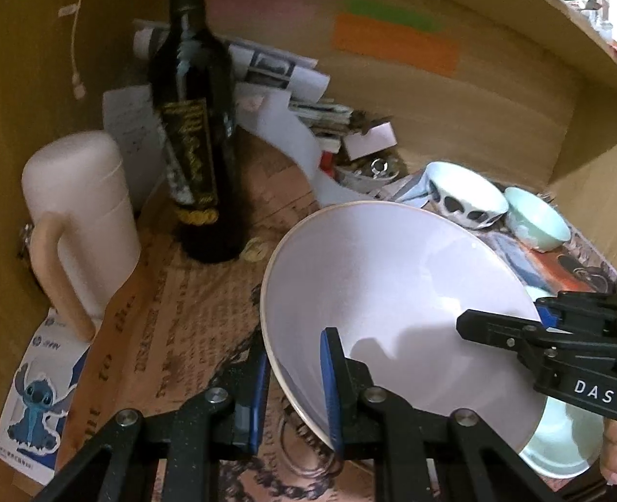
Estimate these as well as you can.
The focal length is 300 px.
Input: The spot at pixel (381, 108) — depth?
Output: roughly 42.5 cm
Input: which is deeper the spot at pixel (514, 264) or the newspaper-covered table near (181, 317)
Output: the spot at pixel (514, 264)
Input: How far off is the dark wine bottle near (196, 141) from whoever took this picture?
Output: roughly 20.9 cm
Input: For my depth test, please say which of the spot at pixel (424, 357) and the spot at pixel (523, 91) is the farther object.
Output: the spot at pixel (523, 91)
Input: Which sits further from the lens, the spot at pixel (266, 450) or the spot at pixel (234, 112)?
Output: the spot at pixel (234, 112)
Input: Tell me the distance from the viewpoint to the spot at pixel (395, 295).
Output: roughly 18.7 cm
Input: how far between the dark wine bottle near (196, 141) and the newspaper-covered table near (181, 317)
Output: roughly 14.7 cm
